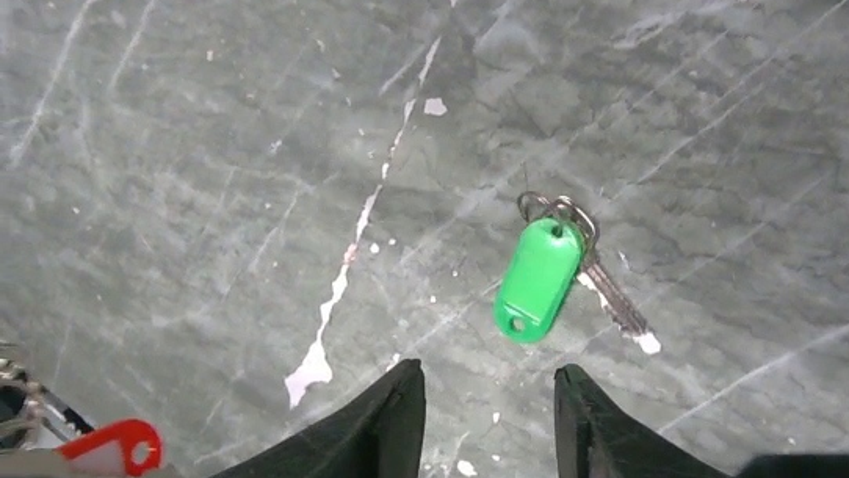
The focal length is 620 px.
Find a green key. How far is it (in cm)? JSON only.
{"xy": [549, 256], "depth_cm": 21.0}
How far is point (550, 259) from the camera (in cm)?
21.0
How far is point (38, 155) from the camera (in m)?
0.304
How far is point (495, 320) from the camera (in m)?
0.231
